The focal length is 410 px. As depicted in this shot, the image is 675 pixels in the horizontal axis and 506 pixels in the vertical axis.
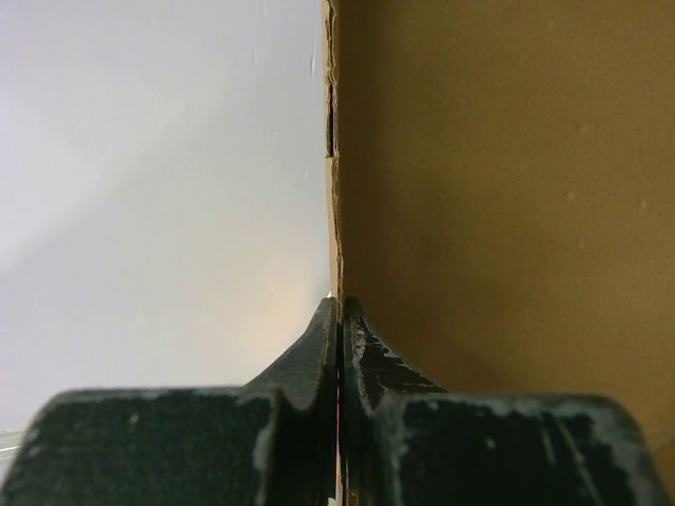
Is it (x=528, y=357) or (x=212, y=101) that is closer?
(x=528, y=357)

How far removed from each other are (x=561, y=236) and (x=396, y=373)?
5.13 inches

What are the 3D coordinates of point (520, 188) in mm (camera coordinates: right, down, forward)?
(74, -27, 172)

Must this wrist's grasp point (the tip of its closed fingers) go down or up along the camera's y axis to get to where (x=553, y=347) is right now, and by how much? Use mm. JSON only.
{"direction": "down", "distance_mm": 24}

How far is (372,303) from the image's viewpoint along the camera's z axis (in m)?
0.17

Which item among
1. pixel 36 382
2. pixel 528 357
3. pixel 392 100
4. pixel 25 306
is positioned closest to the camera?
pixel 392 100

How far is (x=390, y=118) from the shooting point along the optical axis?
16.3 centimetres

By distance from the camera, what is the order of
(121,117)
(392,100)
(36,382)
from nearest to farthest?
(392,100) < (121,117) < (36,382)

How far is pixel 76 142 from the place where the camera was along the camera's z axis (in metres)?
0.47

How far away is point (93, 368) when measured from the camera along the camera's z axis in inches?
24.92

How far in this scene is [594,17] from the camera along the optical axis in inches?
6.56

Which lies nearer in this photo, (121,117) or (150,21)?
(150,21)

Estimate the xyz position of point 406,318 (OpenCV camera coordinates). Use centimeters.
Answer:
(2.7, 2.8, 17.5)

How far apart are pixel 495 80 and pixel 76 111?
0.47 m

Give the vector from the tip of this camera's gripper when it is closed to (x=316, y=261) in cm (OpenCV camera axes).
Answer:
(-4.0, -0.4, 50.1)

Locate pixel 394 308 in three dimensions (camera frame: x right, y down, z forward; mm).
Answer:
(21, 24, 174)

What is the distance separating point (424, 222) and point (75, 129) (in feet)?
1.53

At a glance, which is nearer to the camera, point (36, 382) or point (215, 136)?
point (215, 136)

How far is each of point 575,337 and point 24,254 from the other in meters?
0.61

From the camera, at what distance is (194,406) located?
3.4cm

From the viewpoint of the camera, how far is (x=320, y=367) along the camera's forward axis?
0.285 feet

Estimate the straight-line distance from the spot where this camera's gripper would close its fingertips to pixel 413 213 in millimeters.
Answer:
51

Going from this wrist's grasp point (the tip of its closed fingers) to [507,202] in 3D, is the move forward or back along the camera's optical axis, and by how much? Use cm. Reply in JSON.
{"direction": "forward", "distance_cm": 2.3}

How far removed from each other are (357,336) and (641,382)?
0.17 metres

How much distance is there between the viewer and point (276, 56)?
0.48 meters

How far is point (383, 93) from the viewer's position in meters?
0.16

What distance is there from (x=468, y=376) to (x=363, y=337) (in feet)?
0.33
